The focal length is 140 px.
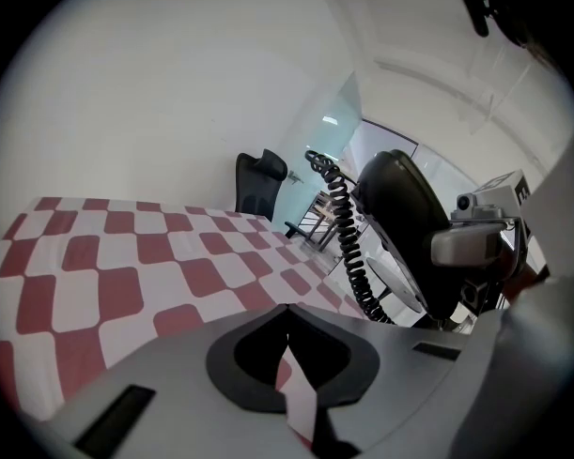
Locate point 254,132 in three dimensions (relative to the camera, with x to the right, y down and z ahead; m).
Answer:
(-0.238, -0.710, 0.916)

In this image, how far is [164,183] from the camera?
0.687 metres

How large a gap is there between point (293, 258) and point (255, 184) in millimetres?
790

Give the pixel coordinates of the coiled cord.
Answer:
(348, 239)

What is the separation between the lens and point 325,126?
1.330 meters

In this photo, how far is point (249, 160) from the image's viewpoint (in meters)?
0.937

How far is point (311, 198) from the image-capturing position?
2070 mm

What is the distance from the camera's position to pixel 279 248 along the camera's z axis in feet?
1.554

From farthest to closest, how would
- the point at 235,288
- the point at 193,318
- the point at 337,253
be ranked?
the point at 337,253, the point at 235,288, the point at 193,318

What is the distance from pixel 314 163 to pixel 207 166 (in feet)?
3.192

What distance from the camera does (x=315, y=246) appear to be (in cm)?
320.5

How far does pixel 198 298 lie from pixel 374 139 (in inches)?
107.50

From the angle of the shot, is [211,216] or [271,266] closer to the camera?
[271,266]

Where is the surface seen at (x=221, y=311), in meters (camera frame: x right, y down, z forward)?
(-0.103, 0.127, 0.190)

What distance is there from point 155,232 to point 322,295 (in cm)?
43.7

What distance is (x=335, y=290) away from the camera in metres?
0.420

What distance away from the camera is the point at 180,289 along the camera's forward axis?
18.0 centimetres

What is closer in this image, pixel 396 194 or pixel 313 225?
pixel 396 194
